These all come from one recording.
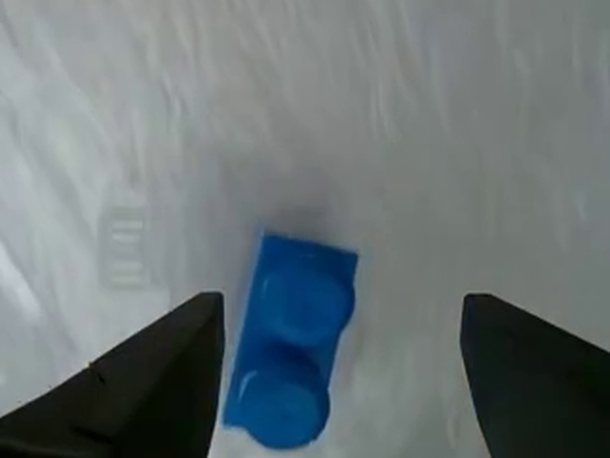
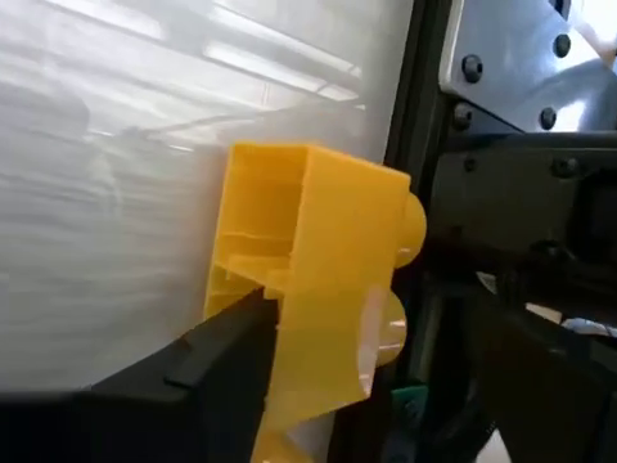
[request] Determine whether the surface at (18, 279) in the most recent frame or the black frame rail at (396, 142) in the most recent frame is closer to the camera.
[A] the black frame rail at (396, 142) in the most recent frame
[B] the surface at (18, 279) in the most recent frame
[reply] [B]
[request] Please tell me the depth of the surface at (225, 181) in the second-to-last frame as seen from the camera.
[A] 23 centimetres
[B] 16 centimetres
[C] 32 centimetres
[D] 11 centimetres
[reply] [A]
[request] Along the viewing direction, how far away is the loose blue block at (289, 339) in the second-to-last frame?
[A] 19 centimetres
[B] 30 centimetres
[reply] [A]
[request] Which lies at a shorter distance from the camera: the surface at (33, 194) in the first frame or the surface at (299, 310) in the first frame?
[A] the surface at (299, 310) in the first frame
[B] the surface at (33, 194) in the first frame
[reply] [A]
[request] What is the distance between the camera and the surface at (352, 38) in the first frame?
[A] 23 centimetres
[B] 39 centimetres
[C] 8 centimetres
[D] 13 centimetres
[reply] [A]
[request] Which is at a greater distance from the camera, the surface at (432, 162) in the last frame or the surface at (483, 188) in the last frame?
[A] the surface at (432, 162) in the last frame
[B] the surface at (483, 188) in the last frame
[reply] [A]
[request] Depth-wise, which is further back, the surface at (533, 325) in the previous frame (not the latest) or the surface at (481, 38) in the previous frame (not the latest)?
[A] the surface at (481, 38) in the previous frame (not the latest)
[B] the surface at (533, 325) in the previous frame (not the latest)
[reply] [A]
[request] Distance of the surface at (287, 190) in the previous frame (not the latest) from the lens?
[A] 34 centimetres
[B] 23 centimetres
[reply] [B]
